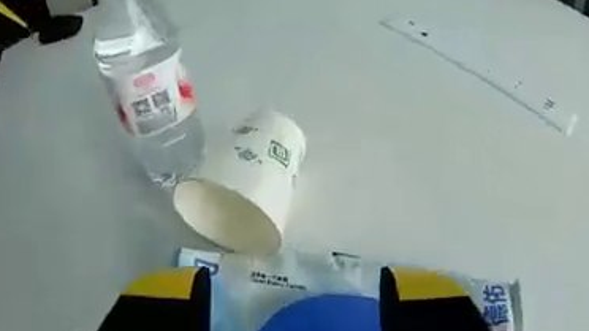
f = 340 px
> Which object has the greater depth, the white power strip or the bottle?
The white power strip
> Measure the paper cup for me, longest side. No need to be exact. Say it as you would aloud.
Ten centimetres
> Give me the direct distance from the paper cup @ (236, 200) to the bottle @ (138, 51). No need to be exact. Say it as you would aloud.
Eleven centimetres
> Let's figure out how wide the paper cup is. No need to be exact. Say it as you would aloud.
Six centimetres
> Report the depth value at the paper cup. No need to be exact. Say it as you would aloud.
Twenty centimetres
